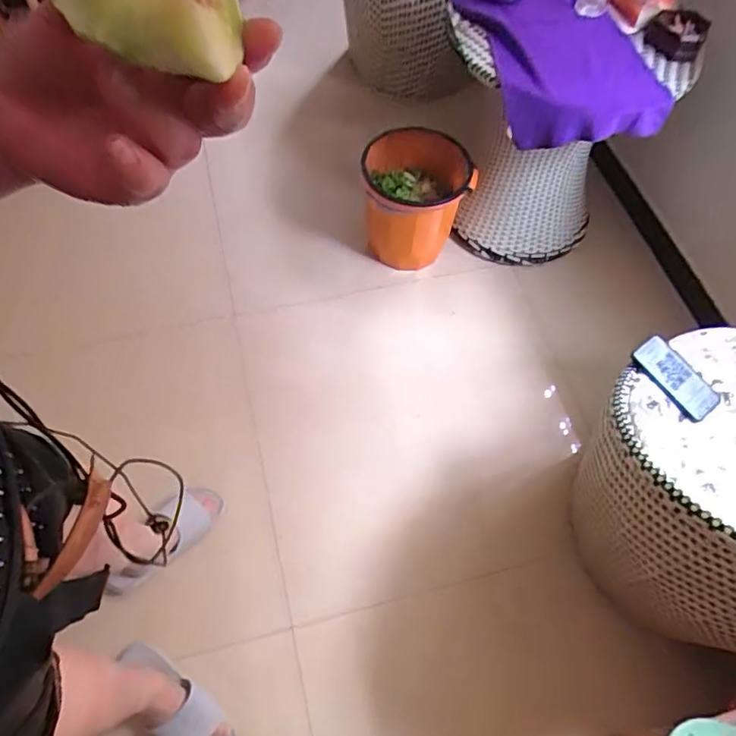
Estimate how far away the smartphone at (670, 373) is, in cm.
103.4
